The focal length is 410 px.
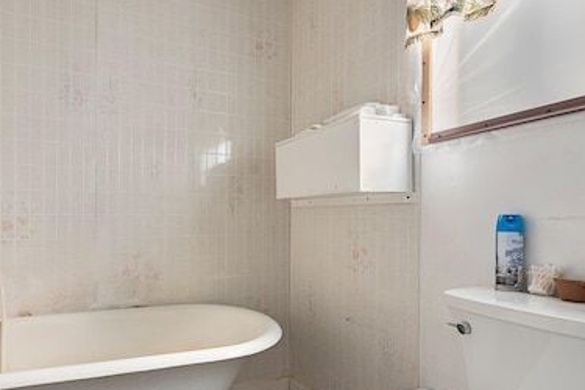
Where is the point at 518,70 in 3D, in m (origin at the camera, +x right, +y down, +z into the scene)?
(0.67, -0.37, 1.35)

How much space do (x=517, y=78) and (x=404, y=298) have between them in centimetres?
87

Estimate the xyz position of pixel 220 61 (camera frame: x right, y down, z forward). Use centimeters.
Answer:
(-42, -75, 235)

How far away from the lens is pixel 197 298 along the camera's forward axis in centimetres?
220

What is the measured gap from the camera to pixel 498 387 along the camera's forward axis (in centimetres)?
106

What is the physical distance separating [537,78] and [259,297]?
1699 millimetres

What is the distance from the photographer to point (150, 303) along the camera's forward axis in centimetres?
208

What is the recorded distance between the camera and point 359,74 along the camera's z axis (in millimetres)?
2001

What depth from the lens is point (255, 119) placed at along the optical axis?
2.43 m

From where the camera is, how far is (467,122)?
1.49 m

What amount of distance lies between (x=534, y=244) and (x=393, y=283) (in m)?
0.61

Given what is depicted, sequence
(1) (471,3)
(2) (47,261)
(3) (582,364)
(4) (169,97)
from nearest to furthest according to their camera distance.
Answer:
(3) (582,364), (1) (471,3), (2) (47,261), (4) (169,97)

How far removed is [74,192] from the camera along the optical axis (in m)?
1.95

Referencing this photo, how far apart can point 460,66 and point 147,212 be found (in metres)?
1.58

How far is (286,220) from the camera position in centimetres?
250

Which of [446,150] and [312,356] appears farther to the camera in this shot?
[312,356]

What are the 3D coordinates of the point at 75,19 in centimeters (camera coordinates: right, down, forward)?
(-109, -87, 200)

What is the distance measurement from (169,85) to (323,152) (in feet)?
3.30

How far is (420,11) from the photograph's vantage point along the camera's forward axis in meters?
1.56

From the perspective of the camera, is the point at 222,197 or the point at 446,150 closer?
the point at 446,150

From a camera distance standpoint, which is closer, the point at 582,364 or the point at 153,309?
the point at 582,364

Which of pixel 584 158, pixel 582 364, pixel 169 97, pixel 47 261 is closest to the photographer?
pixel 582 364

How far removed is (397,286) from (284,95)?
1.36m
